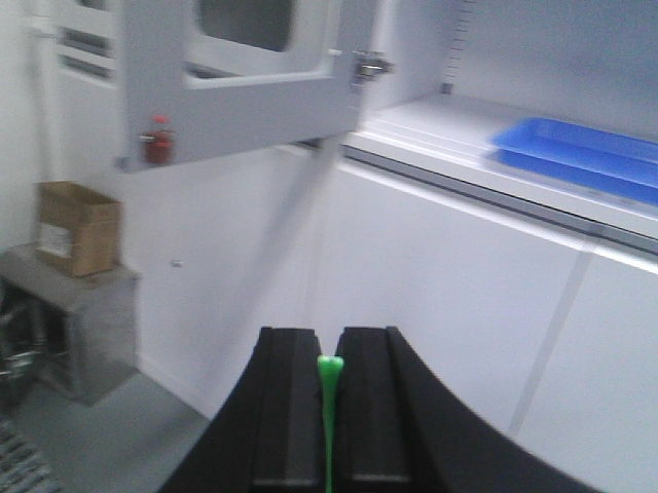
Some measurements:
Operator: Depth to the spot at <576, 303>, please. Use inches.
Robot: The depth is 29.6 inches.
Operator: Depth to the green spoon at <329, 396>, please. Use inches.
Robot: The depth is 4.0 inches.
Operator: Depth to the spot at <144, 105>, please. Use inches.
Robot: The depth is 21.8 inches.
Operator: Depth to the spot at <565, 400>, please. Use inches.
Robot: The depth is 31.7 inches.
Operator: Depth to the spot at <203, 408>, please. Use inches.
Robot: The depth is 55.1 inches.
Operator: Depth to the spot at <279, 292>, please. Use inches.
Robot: The depth is 43.0 inches.
